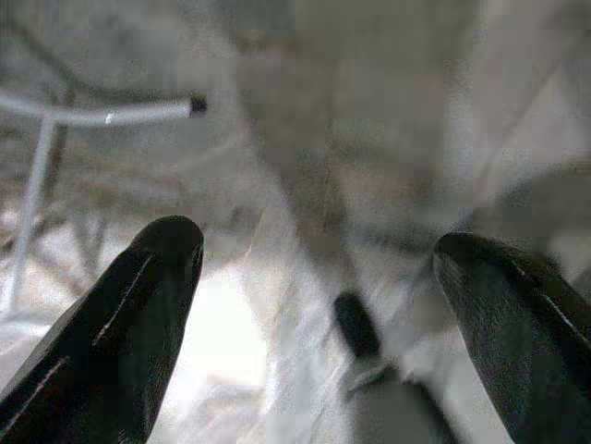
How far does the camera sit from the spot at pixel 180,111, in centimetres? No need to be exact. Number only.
66
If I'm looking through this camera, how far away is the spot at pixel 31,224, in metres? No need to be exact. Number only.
0.71
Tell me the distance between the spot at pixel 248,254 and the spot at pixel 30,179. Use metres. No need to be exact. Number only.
0.46
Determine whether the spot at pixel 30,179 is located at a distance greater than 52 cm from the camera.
Yes.
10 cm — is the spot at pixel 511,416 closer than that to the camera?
Yes.
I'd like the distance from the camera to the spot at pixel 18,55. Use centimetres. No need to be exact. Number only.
82
